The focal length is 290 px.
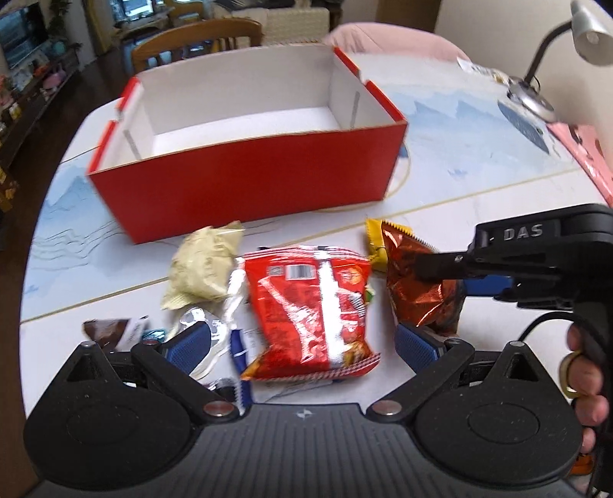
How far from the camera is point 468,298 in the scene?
0.259 meters

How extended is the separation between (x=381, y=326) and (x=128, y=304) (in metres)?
0.242

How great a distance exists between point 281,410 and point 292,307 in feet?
0.478

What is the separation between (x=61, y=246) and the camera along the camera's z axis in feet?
0.900

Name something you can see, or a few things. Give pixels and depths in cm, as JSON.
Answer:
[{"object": "red box", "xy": [249, 184], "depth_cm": 25.7}, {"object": "red snack bag", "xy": [310, 303], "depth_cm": 20.8}]

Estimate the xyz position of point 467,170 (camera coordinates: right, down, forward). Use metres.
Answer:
(0.244, -0.127, 0.362)

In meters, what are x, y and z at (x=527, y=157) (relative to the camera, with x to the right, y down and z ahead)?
(0.436, -0.190, 0.404)

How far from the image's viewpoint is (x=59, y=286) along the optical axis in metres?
0.247

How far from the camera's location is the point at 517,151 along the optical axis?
0.410 metres

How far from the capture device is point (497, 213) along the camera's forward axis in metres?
0.322

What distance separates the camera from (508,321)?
246 mm

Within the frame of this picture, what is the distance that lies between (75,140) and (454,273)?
63.0cm

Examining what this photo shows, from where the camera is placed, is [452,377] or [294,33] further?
[294,33]

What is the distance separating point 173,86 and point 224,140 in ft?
0.377

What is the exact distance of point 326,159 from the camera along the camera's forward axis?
250 millimetres

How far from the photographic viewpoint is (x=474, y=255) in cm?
16.0

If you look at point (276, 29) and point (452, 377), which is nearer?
point (452, 377)

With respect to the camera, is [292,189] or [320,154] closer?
[320,154]
